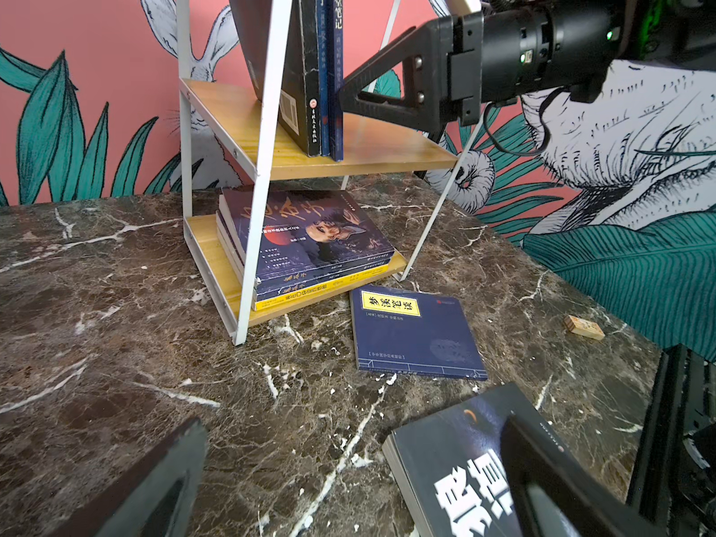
how far away is point (303, 396) from the camera in this shot
330mm
In terms of distance from the camera, does point (294, 299) exceed point (589, 316)? True or false?
false
Nearer to camera: point (111, 491), or point (670, 59)?
point (111, 491)
From this vantage point, how far off is point (250, 399)?
311mm
Give an estimate of the distance between point (303, 396) and point (670, 59).
391mm
